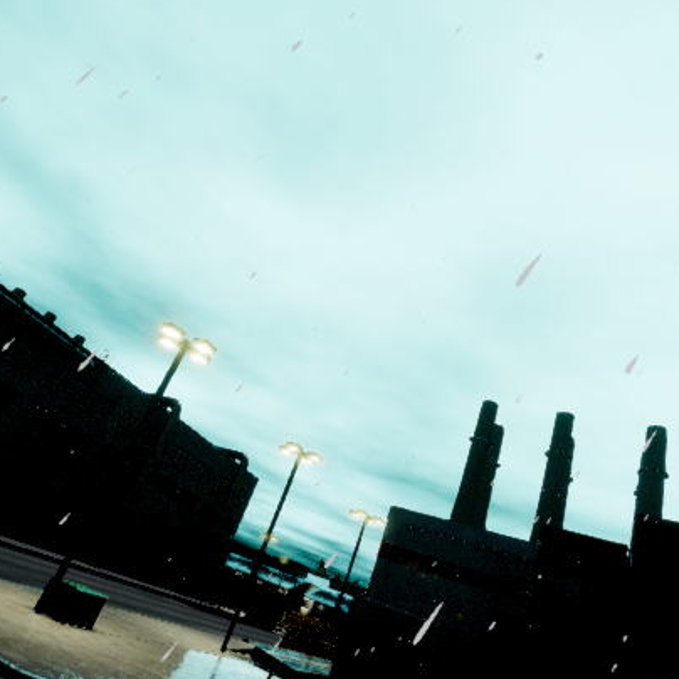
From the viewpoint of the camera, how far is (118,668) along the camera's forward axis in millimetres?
13346

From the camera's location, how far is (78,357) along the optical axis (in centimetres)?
4228

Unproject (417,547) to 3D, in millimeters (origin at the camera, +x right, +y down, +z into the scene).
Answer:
(5056, 13550, 34497)

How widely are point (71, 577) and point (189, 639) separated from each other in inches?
532

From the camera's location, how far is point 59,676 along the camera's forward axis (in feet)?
35.1

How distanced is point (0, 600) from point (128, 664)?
4.83 meters

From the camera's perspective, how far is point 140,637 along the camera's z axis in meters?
19.1

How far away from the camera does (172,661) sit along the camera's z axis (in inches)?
677

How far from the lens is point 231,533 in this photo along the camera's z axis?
63.3m

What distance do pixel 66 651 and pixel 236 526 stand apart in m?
53.5

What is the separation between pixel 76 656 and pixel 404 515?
25.6 meters

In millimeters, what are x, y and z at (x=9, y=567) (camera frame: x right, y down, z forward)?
(-16294, 11321, 26201)

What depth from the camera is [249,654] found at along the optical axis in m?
25.2

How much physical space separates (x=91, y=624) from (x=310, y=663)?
24.5 feet

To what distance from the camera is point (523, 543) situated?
32.2 metres

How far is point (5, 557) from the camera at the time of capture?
97.7ft

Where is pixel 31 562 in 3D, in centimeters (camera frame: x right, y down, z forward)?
(-1878, 1367, 3235)
